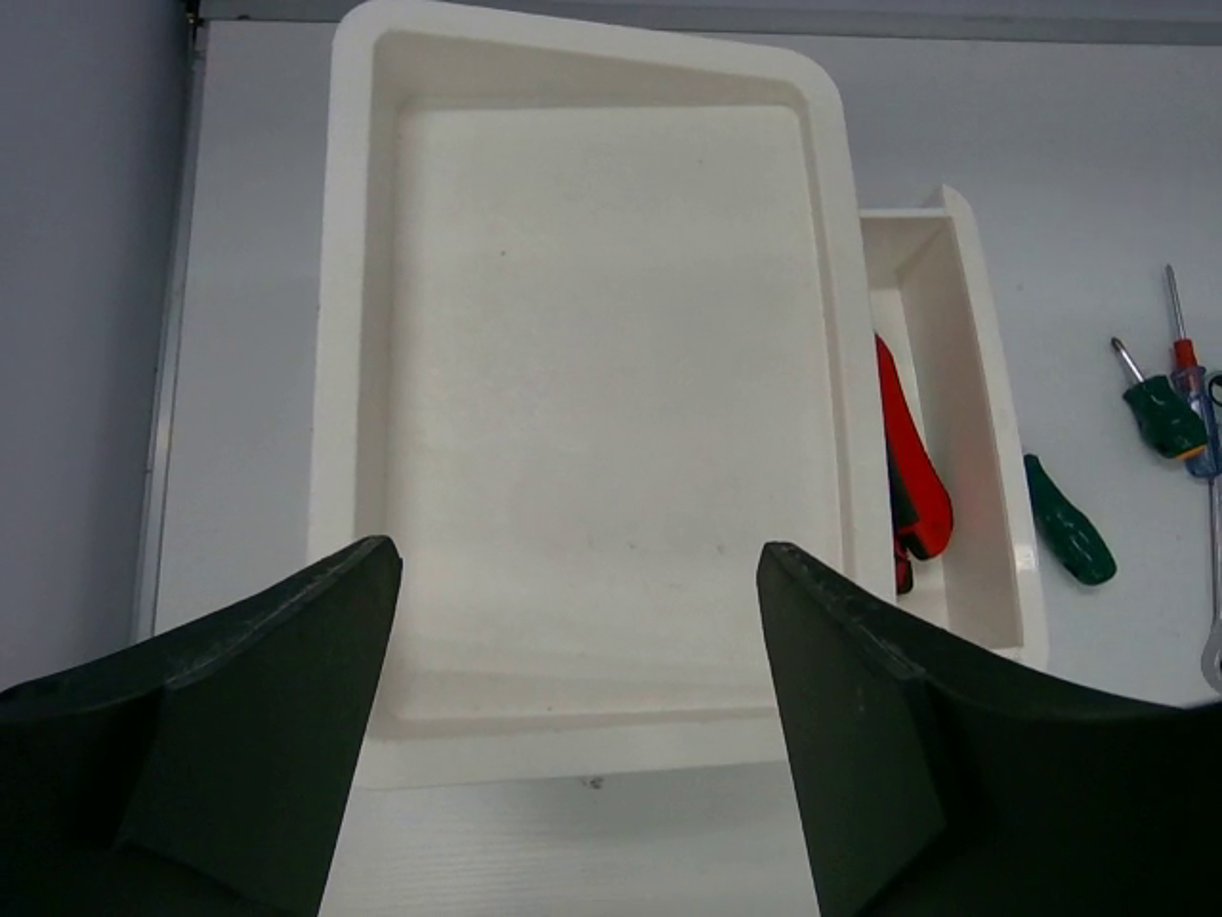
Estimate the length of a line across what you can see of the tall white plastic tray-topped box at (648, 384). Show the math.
True size ~ 19.5 cm
Edges: (316, 396), (875, 376)
Apparent size = sqrt((875 - 316)**2 + (396 - 376)**2) = 559 px
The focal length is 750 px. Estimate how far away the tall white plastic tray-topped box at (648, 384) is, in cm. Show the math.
Distance = focal length * true size / apparent size = 750 * 19.5 / 559 = 26.2 cm
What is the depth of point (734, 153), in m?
0.30
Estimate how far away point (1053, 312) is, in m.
0.56
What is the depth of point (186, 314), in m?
0.52
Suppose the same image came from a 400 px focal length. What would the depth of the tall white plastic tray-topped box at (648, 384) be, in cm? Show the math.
Distance = focal length * true size / apparent size = 400 * 19.5 / 559 = 14.0 cm
